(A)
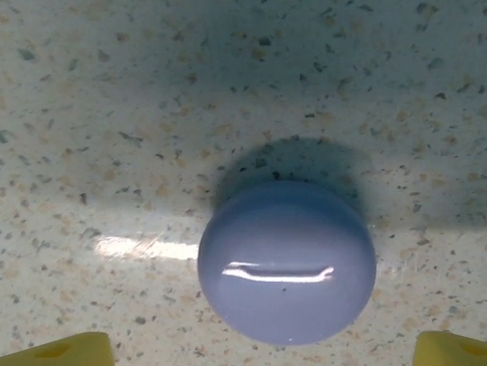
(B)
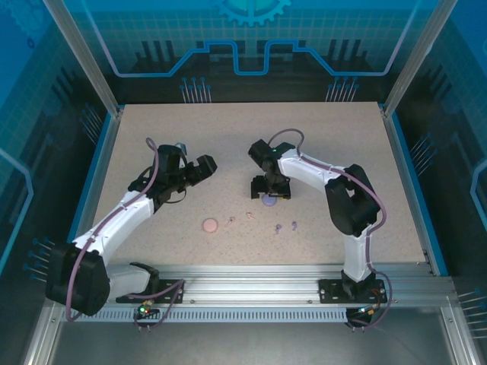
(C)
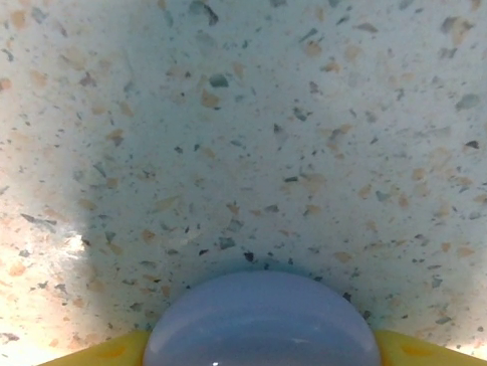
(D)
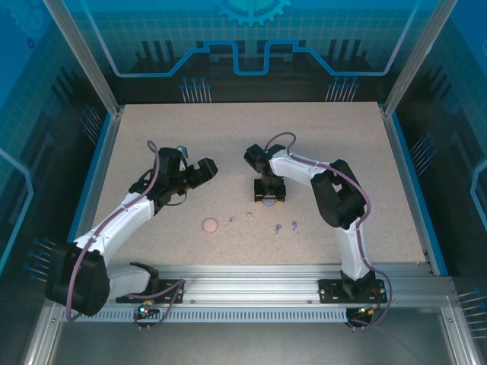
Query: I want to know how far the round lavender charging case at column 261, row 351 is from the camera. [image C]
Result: 6.9 cm
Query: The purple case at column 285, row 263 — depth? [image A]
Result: 10.0 cm
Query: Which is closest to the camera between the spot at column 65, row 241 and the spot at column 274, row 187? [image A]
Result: the spot at column 274, row 187
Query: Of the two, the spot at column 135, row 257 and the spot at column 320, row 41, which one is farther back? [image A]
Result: the spot at column 135, row 257
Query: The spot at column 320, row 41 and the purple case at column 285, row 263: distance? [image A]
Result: 5.6 cm
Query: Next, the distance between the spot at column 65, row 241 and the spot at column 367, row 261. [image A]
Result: 9.5 cm
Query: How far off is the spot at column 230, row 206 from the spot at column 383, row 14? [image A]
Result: 6.0 cm
